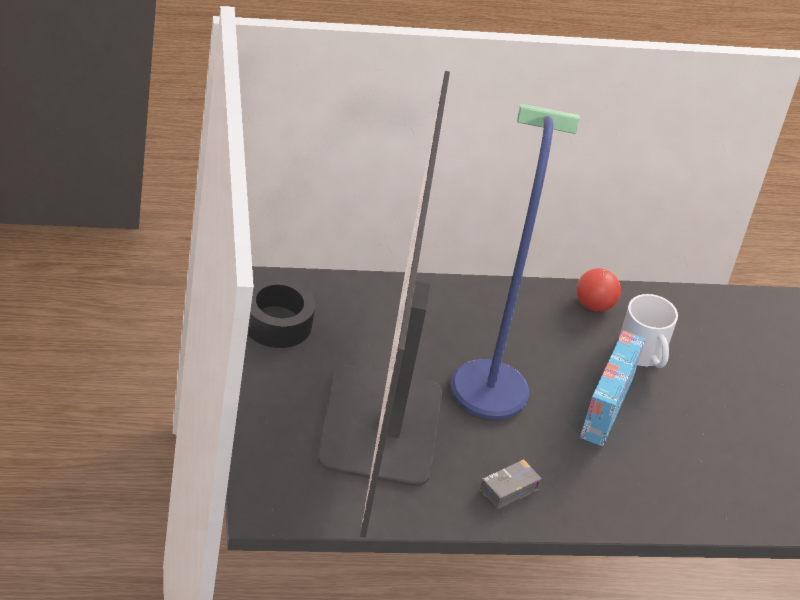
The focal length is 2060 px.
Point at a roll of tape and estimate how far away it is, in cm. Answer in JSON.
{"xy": [281, 327], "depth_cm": 319.0}
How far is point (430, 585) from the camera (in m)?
3.93
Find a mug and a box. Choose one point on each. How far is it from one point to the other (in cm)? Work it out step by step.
Mug: pixel (652, 327), depth ~ 325.5 cm
Box: pixel (510, 484), depth ~ 304.8 cm
Gap in the image plane ~ 32.8 cm
Depth gap = 325.5 - 304.8 = 20.7 cm
Total distance = sqrt(gap in the image plane**2 + depth gap**2) = sqrt(32.8**2 + 20.7**2) = 38.8 cm
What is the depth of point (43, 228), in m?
4.50
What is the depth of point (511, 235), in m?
3.83
